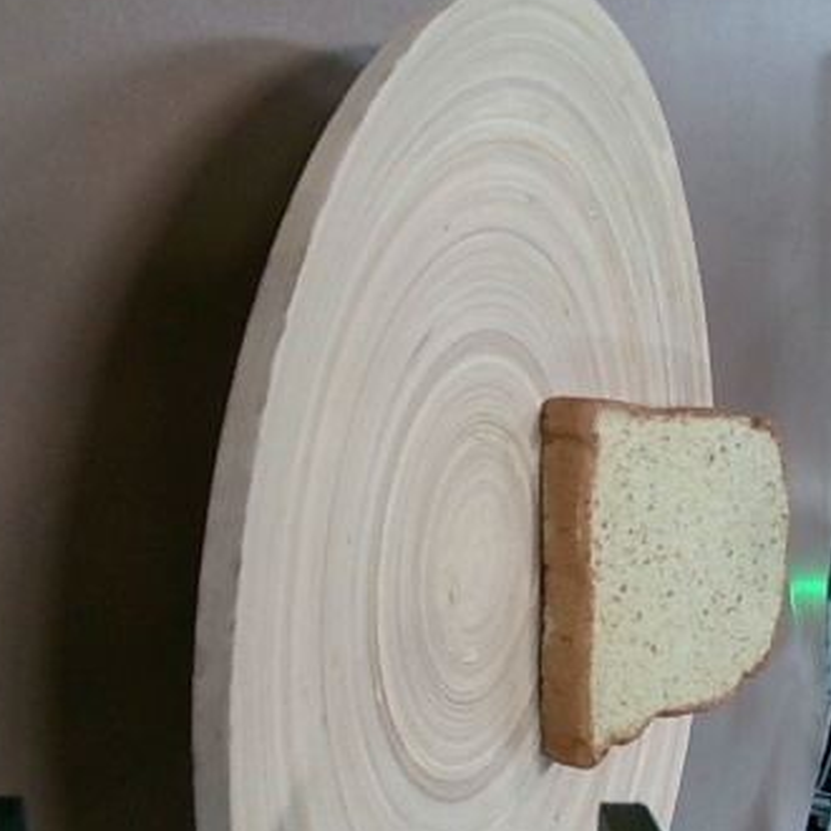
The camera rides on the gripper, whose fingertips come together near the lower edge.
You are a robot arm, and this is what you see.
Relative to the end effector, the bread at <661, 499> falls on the right.
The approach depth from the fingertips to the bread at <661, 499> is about 16.6 cm.
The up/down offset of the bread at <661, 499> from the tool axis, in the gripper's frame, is 3.3 cm up.
